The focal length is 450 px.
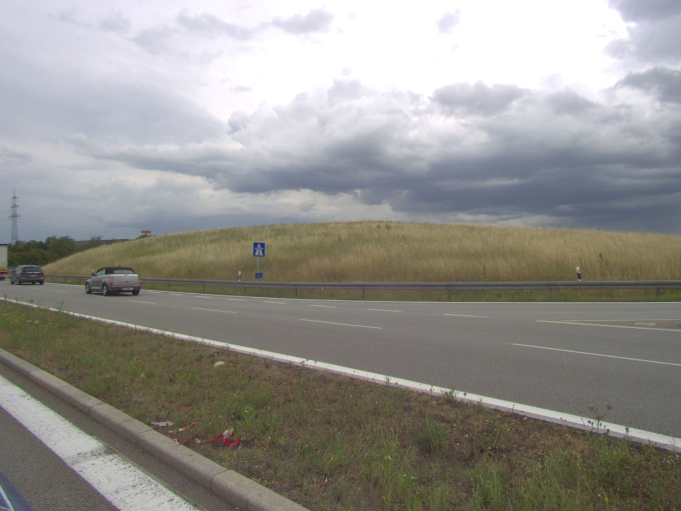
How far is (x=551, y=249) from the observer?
28.3 m

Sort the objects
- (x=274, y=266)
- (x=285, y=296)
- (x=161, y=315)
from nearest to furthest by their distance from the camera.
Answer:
1. (x=161, y=315)
2. (x=285, y=296)
3. (x=274, y=266)

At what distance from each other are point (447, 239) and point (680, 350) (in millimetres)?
30270

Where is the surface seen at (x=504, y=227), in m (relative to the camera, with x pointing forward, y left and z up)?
(46.44, -17.14, 2.81)

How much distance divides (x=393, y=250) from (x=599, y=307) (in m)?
18.4

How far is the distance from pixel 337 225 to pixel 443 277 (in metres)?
40.7

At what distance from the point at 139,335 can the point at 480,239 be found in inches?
1264

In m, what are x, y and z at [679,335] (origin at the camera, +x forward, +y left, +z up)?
(8.77, -6.77, -1.55)

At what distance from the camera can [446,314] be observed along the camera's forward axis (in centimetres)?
1382

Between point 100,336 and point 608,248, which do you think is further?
point 608,248

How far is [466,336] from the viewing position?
358 inches

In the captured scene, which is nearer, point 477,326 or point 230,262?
point 477,326

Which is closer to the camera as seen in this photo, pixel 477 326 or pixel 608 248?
pixel 477 326

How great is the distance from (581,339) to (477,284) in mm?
14406

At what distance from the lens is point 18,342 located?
312 inches

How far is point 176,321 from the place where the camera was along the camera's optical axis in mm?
12027

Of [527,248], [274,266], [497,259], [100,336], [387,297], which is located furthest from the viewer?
[274,266]

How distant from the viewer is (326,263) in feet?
101

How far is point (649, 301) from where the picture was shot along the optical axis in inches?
653

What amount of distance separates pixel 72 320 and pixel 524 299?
15571 mm

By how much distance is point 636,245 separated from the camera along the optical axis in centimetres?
2941

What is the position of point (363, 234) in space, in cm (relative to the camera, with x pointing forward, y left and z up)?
(4551, -241, 213)

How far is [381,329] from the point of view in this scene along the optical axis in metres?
10.2
